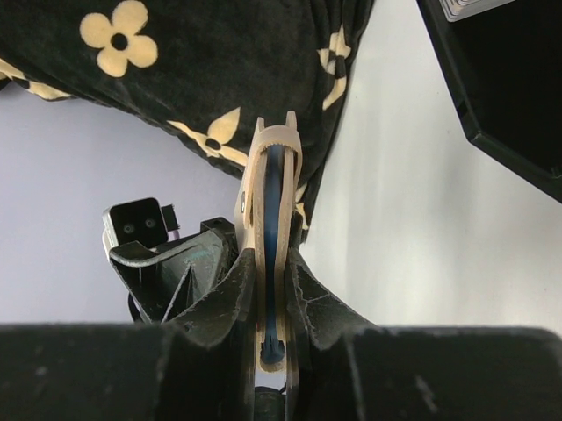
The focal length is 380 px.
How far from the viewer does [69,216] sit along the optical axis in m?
0.68

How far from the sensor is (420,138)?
35.9cm

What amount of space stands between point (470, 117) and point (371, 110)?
28.7 centimetres

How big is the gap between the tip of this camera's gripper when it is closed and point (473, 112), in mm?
122

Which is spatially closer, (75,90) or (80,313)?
(75,90)

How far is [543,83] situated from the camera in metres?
0.21

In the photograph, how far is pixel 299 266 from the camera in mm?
119

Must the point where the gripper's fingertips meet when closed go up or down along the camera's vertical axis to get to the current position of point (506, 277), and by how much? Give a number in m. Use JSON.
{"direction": "down", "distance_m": 0.028}

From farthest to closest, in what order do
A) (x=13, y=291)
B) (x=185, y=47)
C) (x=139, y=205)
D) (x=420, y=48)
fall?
1. (x=13, y=291)
2. (x=185, y=47)
3. (x=420, y=48)
4. (x=139, y=205)

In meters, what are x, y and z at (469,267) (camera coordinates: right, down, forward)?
(0.142, 0.044, 0.288)

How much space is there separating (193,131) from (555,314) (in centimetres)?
52.5

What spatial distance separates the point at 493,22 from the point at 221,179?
1.919 ft

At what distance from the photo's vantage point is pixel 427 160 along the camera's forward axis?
0.35m

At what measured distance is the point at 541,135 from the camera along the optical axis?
0.19 metres

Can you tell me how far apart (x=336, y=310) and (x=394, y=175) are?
339 mm

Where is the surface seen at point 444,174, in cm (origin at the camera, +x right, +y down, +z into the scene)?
(13.8, -3.1, 32.1)

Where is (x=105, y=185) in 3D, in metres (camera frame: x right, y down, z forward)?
(-0.324, -0.046, 0.695)

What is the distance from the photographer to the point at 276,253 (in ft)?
0.43

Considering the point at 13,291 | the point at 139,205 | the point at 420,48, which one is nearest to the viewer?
the point at 139,205

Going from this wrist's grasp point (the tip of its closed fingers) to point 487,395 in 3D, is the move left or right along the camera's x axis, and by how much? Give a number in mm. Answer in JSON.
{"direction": "right", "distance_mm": 21}

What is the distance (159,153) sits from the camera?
28.29 inches

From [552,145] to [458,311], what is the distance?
0.515ft

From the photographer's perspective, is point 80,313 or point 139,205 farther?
point 80,313

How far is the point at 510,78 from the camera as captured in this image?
20.3cm

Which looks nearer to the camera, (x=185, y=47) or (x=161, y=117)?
(x=185, y=47)

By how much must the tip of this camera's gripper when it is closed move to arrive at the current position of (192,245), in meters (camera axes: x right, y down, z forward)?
(-0.042, 0.001, 0.050)

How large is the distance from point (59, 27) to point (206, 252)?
48.9 centimetres
